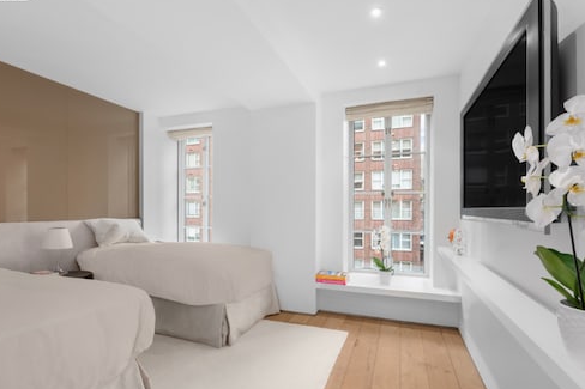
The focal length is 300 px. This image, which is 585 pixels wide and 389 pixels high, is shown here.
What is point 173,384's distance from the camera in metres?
1.90

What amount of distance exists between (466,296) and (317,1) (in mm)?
2532

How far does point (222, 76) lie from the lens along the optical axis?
2.82 metres

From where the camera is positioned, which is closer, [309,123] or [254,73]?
[254,73]

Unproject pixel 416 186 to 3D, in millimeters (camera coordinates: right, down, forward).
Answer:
(1404, -85, 3451)

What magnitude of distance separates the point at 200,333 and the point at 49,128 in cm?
269

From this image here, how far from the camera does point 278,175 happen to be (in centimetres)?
349

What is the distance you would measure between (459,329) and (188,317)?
252cm

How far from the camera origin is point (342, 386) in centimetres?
194

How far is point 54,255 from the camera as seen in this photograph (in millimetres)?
3108

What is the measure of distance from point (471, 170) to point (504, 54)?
0.83 m

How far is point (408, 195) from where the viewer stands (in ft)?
11.4

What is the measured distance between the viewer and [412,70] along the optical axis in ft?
10.0

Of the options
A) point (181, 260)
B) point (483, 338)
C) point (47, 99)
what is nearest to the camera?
point (483, 338)

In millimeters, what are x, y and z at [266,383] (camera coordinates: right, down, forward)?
(-172, 1262, 1938)

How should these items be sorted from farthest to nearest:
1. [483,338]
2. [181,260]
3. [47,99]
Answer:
[47,99], [181,260], [483,338]

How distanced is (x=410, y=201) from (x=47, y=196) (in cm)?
394

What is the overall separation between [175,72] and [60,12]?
3.63 feet

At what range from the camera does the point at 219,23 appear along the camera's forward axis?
2.00 metres

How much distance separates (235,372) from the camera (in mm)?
2053

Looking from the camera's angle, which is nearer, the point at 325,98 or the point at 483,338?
the point at 483,338

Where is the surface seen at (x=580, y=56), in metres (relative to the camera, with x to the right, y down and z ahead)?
(0.97, -0.46, 1.06)

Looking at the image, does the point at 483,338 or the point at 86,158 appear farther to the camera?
the point at 86,158
